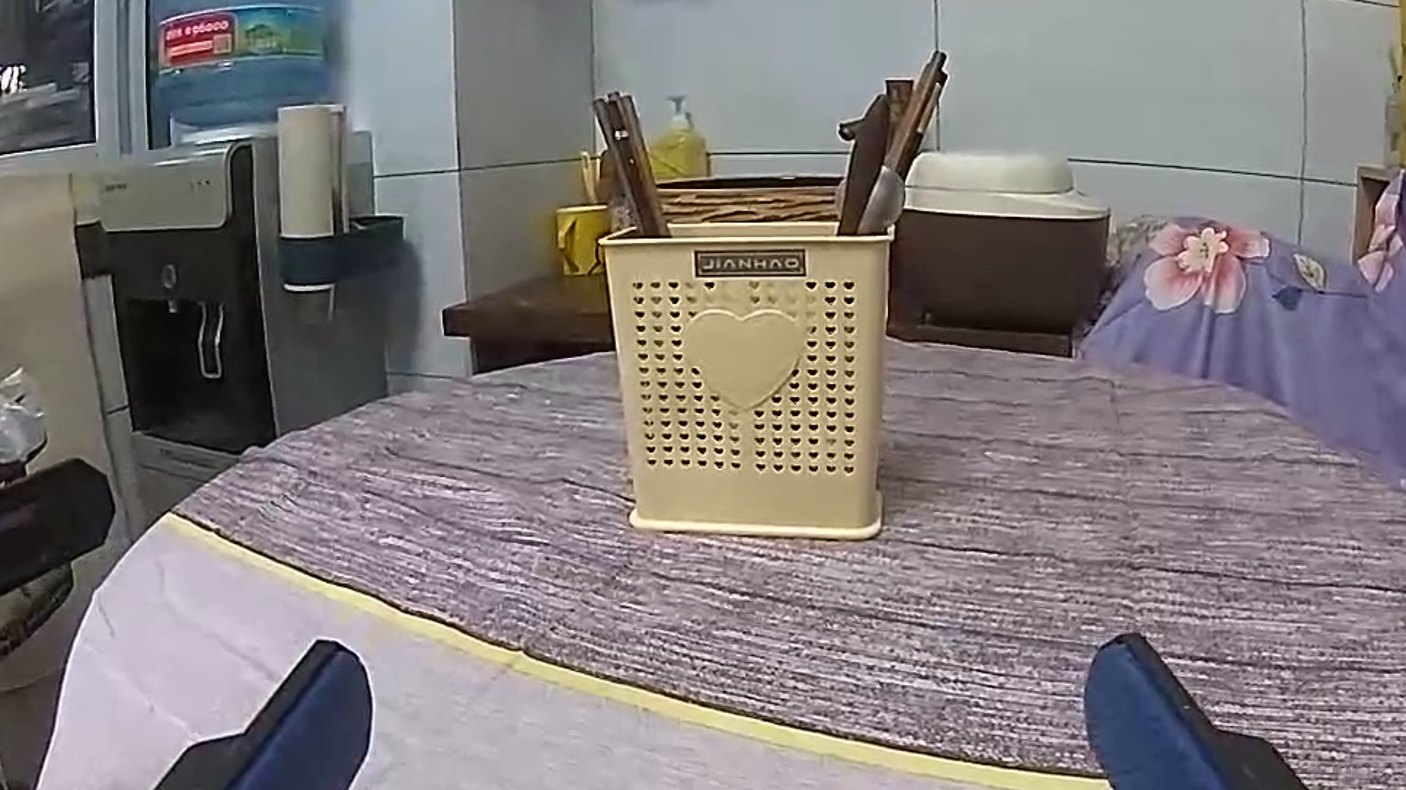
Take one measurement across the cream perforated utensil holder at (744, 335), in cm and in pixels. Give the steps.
True span ≈ 13.0 cm
Opposite edges: (620, 373), (880, 383)
Span in pixels = √((880 − 620)² + (383 − 373)²) = 260 px
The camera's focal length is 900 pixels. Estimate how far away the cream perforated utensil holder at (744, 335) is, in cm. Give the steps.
Distance = focal length × true span ÷ span in pixels = 900 × 13.0 ÷ 260 = 45.0 cm
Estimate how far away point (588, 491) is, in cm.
52.7
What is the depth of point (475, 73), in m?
1.182
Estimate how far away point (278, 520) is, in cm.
48.8
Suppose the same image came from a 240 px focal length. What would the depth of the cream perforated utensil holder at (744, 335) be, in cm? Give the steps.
Distance = focal length × true span ÷ span in pixels = 240 × 13.0 ÷ 260 = 12.0 cm
